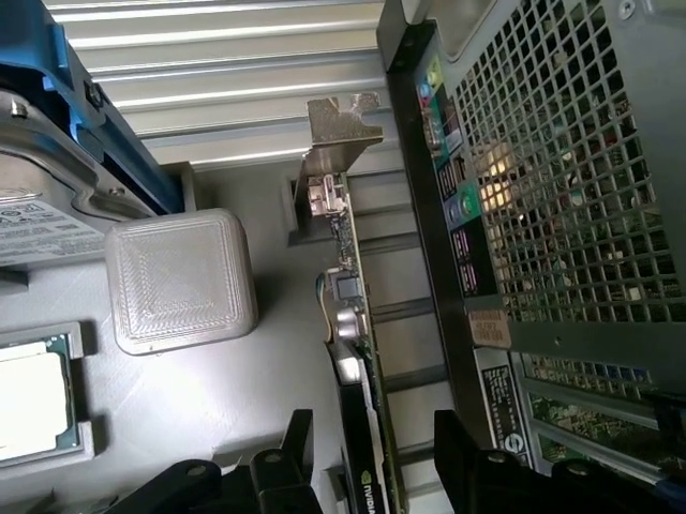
The range from the camera to the spot at [572, 230] is 13.6 cm.
Of the pair the spot at [483, 310] and the spot at [658, 471], the one farther out is the spot at [483, 310].
The scene depth at the spot at [227, 258] is 8.9 cm.
Measured point to point, the spot at [227, 258] and the spot at [310, 55] are 20.7 cm apart.
